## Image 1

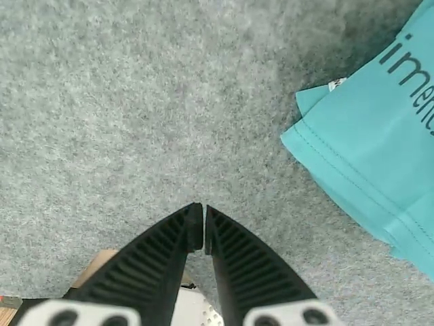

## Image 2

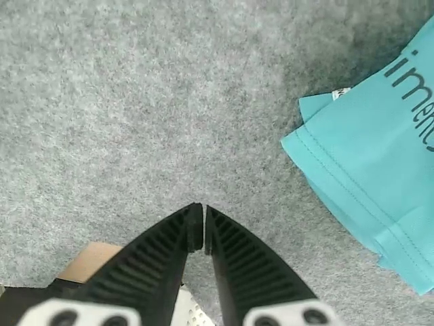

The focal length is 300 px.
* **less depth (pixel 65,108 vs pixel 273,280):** Pixel 273,280.
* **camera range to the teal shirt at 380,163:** 177mm.
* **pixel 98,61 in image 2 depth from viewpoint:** 178mm.
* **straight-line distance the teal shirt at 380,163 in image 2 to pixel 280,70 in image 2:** 78mm.
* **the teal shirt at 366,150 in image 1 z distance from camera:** 173mm.
